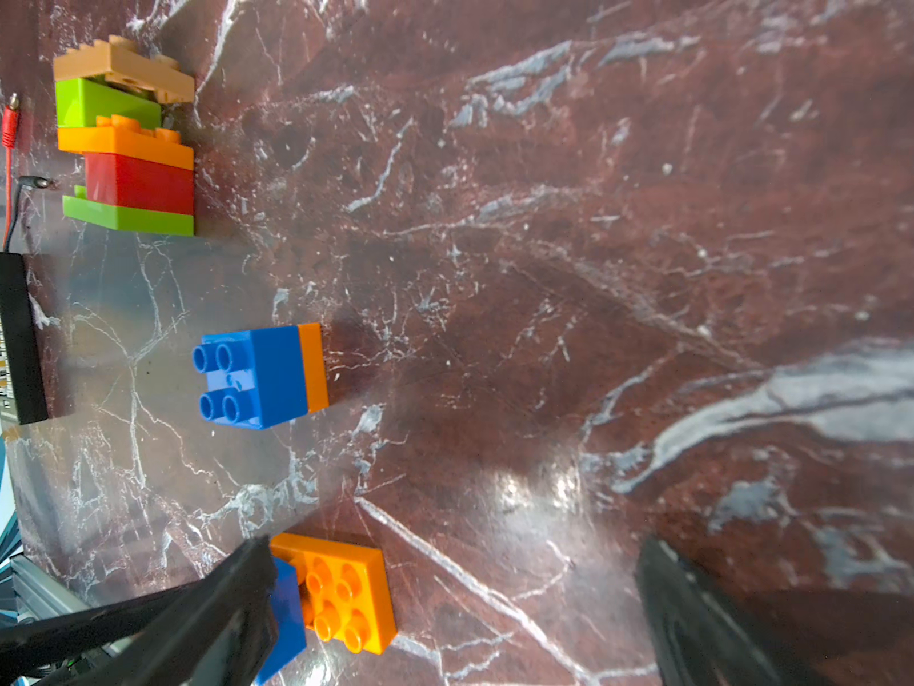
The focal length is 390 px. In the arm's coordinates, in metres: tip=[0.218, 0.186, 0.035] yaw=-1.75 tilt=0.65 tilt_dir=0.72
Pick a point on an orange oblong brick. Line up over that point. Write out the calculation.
Orange oblong brick: pixel (341, 570)
Going straight down, the gripper lands at: (501, 507)
Offset right in the image ≈ -0.063 m
Offset up in the image ≈ -0.036 m
Image right, in the arm's axes = (cos(yaw), sin(yaw)) = (cos(-1.75), sin(-1.75)) = (-0.178, -0.984)
Image up, in the arm's axes = (-sin(yaw), cos(yaw)) = (0.984, -0.178)
Move = offset right * image right + offset up * image up = -0.063 * (-0.178, -0.984) + (-0.036) * (0.984, -0.178) = (-0.024, 0.068) m
New position = tip + move = (0.218, 0.186) + (-0.024, 0.068) = (0.194, 0.254) m
Distance to move = sqrt((-0.024)^2 + 0.068^2) = 0.072 m
Lined up already (within 0.02 m)? 0.072 >= 0.02, so no
